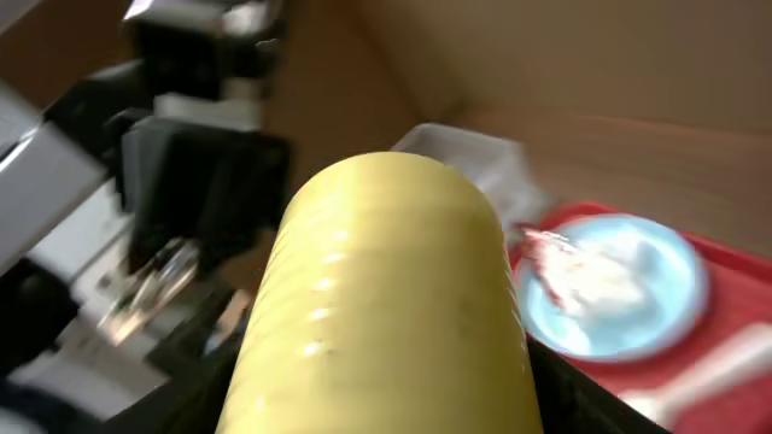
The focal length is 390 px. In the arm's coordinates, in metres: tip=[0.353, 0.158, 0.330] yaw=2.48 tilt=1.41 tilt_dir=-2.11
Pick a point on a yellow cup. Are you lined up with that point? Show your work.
Yellow cup: at (384, 353)
Going straight down, the gripper lands at: (381, 359)
Error right in the picture ≈ 0.012 m
Error up in the picture ≈ -0.012 m
Picture right, in the arm's axes = (cos(yaw), sin(yaw)) = (cos(2.48), sin(2.48)) = (-0.789, 0.614)
Picture up, in the arm's axes = (-sin(yaw), cos(yaw)) = (-0.614, -0.789)
Move = error right × picture right + error up × picture up = 0.012 × (-0.789, 0.614) + (-0.012) × (-0.614, -0.789) = (-0.002, 0.017) m
Goal = tip + move = (0.353, 0.158) + (-0.002, 0.017) = (0.351, 0.175) m
Distance to move = √((-0.002)² + 0.017²) = 0.017 m
Lined up (within 0.02 m)? 0.017 < 0.02, so yes
